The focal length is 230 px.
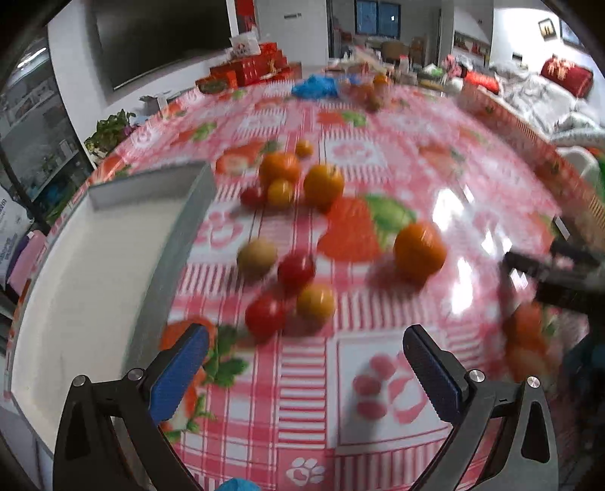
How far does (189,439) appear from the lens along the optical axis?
0.09 m

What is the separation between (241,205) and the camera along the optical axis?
20.6 centimetres

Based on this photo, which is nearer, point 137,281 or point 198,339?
point 198,339

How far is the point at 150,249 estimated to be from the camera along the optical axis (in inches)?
7.05

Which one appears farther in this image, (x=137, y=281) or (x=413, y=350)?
(x=137, y=281)

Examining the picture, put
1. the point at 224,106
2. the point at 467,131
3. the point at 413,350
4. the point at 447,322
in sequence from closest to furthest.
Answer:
the point at 413,350
the point at 447,322
the point at 467,131
the point at 224,106

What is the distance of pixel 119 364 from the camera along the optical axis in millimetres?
115

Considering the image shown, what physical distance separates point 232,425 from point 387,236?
169 mm

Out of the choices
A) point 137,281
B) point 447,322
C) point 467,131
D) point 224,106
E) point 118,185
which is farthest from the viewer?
point 224,106

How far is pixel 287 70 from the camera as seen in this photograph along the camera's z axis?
2160 millimetres

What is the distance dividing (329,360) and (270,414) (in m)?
0.05

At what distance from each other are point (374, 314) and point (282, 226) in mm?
99

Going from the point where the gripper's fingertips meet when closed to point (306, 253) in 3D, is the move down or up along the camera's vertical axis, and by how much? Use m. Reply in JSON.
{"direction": "up", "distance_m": 0.038}

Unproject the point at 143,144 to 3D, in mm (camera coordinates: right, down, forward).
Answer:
(-307, -217, 327)

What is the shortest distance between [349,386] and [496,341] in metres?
0.11

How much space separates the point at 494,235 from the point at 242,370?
240mm

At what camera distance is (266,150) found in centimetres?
26.9

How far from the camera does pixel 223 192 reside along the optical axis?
222mm

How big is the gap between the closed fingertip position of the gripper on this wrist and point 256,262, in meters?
0.05

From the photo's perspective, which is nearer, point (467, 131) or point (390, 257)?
point (390, 257)

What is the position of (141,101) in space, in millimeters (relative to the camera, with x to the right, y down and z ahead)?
(-1345, -1302, 1238)

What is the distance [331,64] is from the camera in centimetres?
107.3

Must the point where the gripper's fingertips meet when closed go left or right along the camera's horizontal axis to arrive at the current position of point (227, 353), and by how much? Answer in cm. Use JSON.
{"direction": "left", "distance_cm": 4.7}

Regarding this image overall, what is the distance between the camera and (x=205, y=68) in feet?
6.01

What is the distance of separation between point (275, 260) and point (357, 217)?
80mm

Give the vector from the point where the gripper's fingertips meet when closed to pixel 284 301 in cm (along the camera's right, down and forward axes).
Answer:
(-1.2, -0.7, 1.8)

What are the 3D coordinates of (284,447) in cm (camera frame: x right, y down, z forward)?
(-1.1, 10.1, 9.4)
